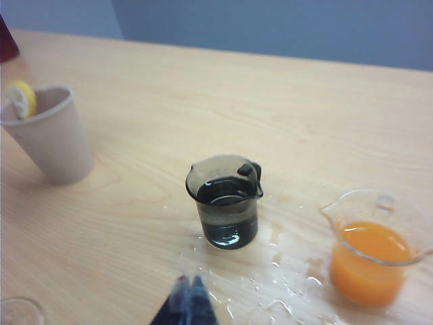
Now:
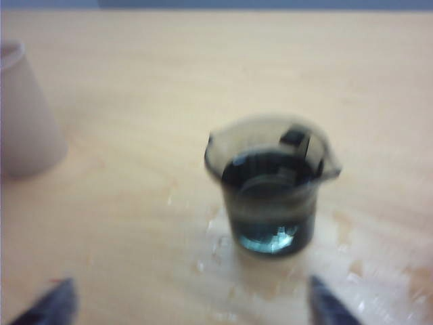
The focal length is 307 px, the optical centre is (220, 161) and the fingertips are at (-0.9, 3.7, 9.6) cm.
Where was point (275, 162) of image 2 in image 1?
[234, 186]
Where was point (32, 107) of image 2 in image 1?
[73, 135]
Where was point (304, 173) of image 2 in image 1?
[249, 194]
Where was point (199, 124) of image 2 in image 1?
[192, 150]
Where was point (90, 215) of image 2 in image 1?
[109, 215]
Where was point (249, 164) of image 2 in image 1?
[217, 187]
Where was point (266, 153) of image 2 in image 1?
[229, 180]
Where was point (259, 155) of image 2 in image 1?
[224, 181]
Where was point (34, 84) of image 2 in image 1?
[76, 118]
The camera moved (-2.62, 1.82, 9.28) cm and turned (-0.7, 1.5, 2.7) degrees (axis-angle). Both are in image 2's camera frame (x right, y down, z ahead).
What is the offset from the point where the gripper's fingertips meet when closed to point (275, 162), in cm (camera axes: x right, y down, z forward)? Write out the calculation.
Match in image 1: (234, 186)
Lens distortion: small
With the camera's turn undone = (234, 186) rotated by (0.7, -1.5, -2.7) degrees = (227, 182)
Shift in x = 227 − 275 = -48 px
Pixels from centre = 227 − 220 = 7 px
Depth = (focal length × move right − pixels from centre × move ahead) ÷ shift = (307 × (-2.62) − 7 × 9.28) ÷ (-48) = (-804.34 − 64.96) ÷ (-48) = -869.3 ÷ (-48) = 18.1 cm
Right of the camera = (x − centre x) × depth ÷ focal length = (275 − 220) × 18.1 ÷ 307 = 3.2 cm
Down from the camera = (y − centre y) × depth ÷ focal length = (162 − 161) × 18.1 ÷ 307 = 0.1 cm
From the fingertips = (right, down, depth) − fingertips = (3.2, 0.1, 18.1) − (-0.9, 3.7, 9.6) = (4.1, -3.6, 8.5) cm
Is that point where the fingertips would close? no
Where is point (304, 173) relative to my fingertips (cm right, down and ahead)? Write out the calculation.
Match in image 1: (249, 194)
Lens distortion: small
With the camera's turn undone = (249, 194) rotated by (0.7, -1.5, -2.7) degrees = (242, 189)
Shift in x = 242 − 304 = -62 px
Pixels from centre = 242 − 220 = 22 px
Depth = (focal length × move right − pixels from centre × move ahead) ÷ shift = (307 × (-2.62) − 22 × 9.28) ÷ (-62) = (-804.34 − 204.16) ÷ (-62) = -1008.5 ÷ (-62) = 16.3 cm
Right of the camera = (x − centre x) × depth ÷ focal length = (304 − 220) × 16.3 ÷ 307 = 4.5 cm
Down from the camera = (y − centre y) × depth ÷ focal length = (173 − 161) × 16.3 ÷ 307 = 0.6 cm
From the fingertips = (right, down, depth) − fingertips = (4.5, 0.6, 16.3) − (-0.9, 3.7, 9.6) = (5.4, -3.1, 6.7) cm
Is that point where the fingertips would close? no
